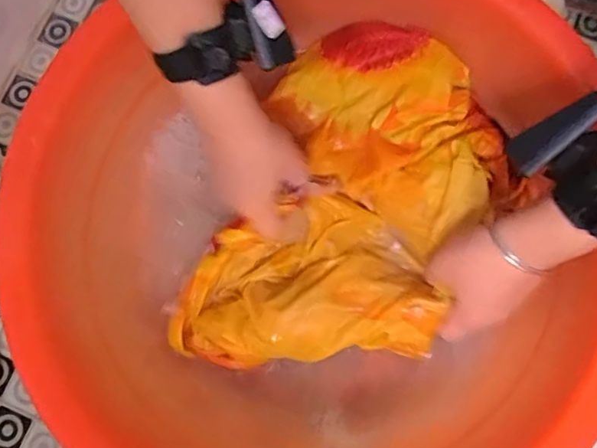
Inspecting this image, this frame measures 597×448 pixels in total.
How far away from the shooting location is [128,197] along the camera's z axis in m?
0.499

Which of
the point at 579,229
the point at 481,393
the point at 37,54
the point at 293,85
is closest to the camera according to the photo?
the point at 579,229

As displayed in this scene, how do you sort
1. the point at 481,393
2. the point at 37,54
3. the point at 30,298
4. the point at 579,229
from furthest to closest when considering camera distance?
the point at 37,54 → the point at 481,393 → the point at 30,298 → the point at 579,229

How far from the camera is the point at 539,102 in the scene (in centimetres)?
45.5

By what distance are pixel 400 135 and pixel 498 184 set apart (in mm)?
99

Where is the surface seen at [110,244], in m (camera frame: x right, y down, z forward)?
(-0.164, 0.018, 0.484)

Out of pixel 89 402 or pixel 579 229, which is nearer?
pixel 579 229

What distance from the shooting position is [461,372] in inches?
18.20

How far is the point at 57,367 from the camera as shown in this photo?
40.1 centimetres

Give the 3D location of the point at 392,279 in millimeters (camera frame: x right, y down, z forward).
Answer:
(79, 47, 465)

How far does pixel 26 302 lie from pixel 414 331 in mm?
296

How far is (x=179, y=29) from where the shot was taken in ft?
1.154

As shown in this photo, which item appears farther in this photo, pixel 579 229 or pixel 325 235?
pixel 325 235

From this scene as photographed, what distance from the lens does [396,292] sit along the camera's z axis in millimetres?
459

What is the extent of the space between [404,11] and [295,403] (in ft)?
1.201

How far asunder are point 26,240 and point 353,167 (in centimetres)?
26.7

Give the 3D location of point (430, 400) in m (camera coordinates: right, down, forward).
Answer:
(0.110, 0.147, 0.458)

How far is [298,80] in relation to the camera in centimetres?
48.6

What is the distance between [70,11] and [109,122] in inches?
7.48

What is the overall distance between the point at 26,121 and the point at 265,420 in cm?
30.7

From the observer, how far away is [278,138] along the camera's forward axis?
1.411 ft

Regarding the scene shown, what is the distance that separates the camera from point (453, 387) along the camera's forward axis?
1.499ft

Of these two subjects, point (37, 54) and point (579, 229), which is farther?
point (37, 54)
